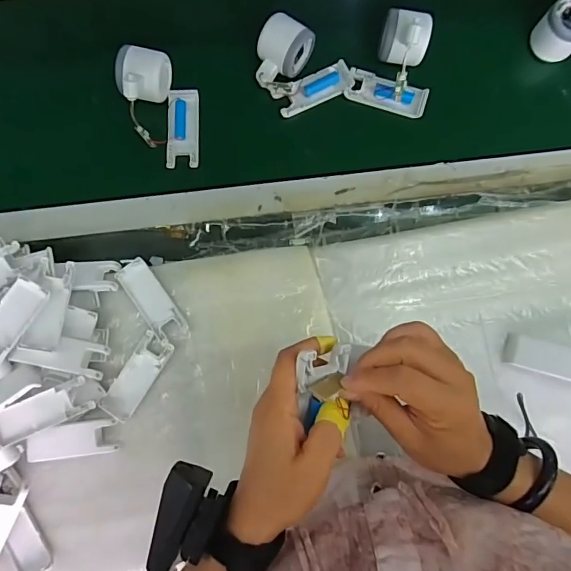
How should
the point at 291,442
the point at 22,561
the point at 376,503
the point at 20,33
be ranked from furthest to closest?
the point at 20,33 > the point at 22,561 > the point at 376,503 > the point at 291,442

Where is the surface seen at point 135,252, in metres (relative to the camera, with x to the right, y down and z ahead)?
(-0.185, -0.040, 0.537)

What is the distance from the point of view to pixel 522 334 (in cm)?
53.7

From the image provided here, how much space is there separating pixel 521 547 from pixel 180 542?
0.213 meters

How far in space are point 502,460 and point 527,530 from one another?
0.054 m

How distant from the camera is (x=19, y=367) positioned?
47.7 centimetres

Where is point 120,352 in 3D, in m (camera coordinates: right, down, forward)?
(-0.198, 0.081, 0.520)

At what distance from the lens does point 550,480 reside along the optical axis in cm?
32.1

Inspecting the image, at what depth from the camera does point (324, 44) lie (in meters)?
0.585

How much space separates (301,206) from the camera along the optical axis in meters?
0.559

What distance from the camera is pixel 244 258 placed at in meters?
0.535

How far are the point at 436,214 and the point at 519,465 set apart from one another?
324mm

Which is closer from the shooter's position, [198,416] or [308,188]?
[198,416]

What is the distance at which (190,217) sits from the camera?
547mm

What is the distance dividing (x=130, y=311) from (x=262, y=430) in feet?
0.935

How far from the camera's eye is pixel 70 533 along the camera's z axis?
19.27 inches

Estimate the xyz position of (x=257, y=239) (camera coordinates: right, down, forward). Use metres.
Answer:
(-0.036, -0.057, 0.549)

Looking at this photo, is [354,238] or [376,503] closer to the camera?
[376,503]

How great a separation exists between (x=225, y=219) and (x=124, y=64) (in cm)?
21.7

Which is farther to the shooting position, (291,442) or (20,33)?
(20,33)

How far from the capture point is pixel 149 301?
1.724ft

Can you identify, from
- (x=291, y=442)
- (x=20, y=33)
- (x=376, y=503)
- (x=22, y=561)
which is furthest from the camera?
(x=20, y=33)

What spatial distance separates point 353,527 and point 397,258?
32.7cm
